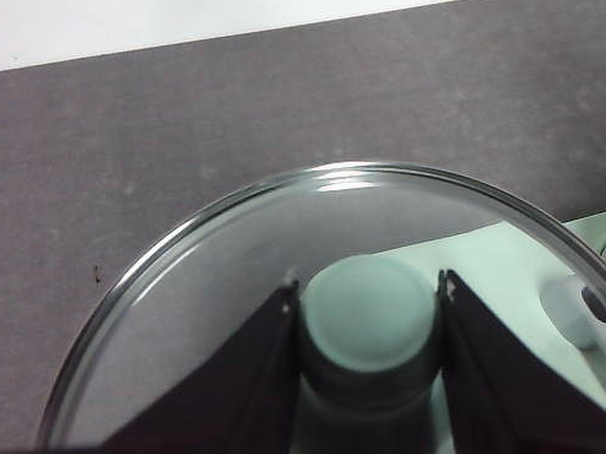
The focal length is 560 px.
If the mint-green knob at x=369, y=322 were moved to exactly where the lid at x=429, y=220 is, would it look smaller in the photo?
yes
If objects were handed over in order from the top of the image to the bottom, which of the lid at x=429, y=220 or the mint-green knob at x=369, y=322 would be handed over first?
the lid
